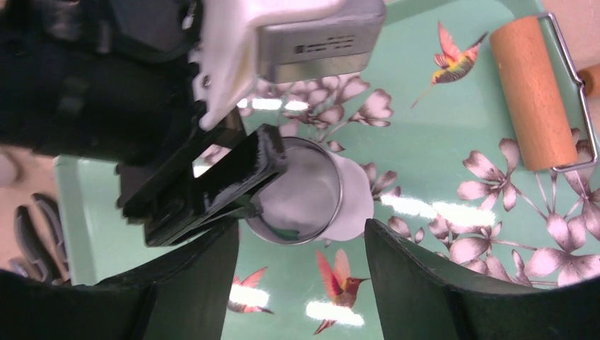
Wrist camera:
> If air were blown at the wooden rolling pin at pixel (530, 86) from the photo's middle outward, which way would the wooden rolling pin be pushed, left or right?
Right.
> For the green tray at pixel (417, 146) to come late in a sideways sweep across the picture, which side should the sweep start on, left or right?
Left.
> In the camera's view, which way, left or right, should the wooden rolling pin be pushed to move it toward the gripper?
Left.
